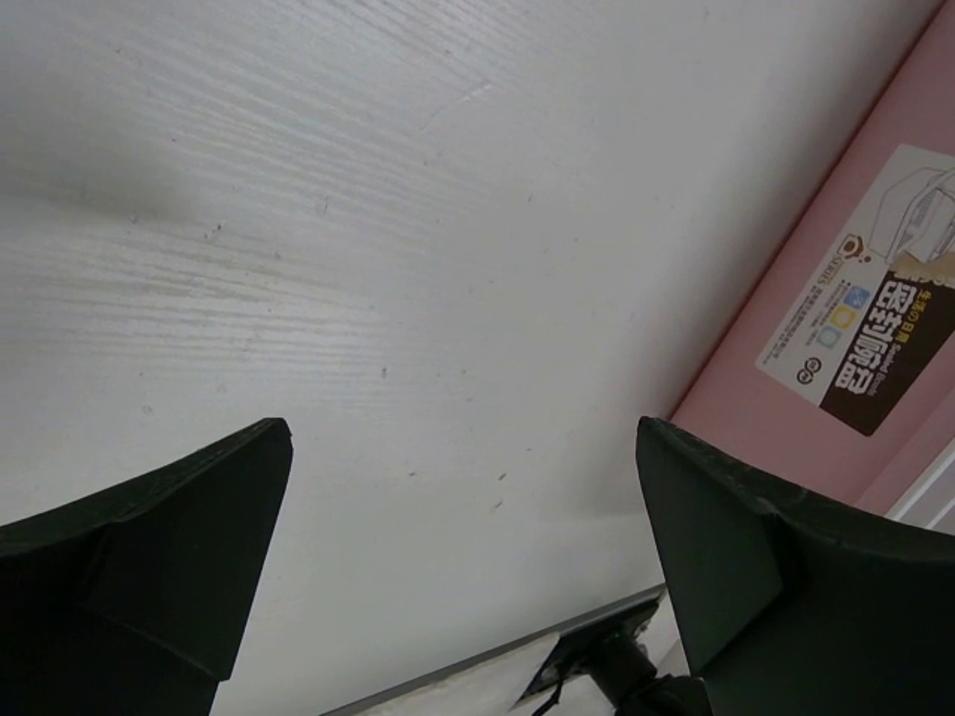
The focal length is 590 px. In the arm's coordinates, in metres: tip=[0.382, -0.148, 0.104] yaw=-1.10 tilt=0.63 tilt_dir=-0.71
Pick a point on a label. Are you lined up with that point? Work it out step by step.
Label: at (870, 319)
Spot straight below the gripper: (325, 285)
Gap right in the image ≈ 0.282 m
Gap up in the image ≈ -0.079 m
Image right, in the arm's axes = (cos(yaw), sin(yaw)) = (cos(-1.10), sin(-1.10)) = (0.454, -0.891)
Image up, in the arm's axes = (-sin(yaw), cos(yaw)) = (0.891, 0.454)
Move = gap right · image right + gap up · image up = 0.282 · (0.454, -0.891) + (-0.079) · (0.891, 0.454) = (0.058, -0.287) m
New position = tip + move = (0.382, -0.148) + (0.058, -0.287) = (0.440, -0.435) m
Distance to move = √(0.058² + (-0.287)²) = 0.293 m
Lined up (within 0.02 m)? 0.293 ≥ 0.02, so no
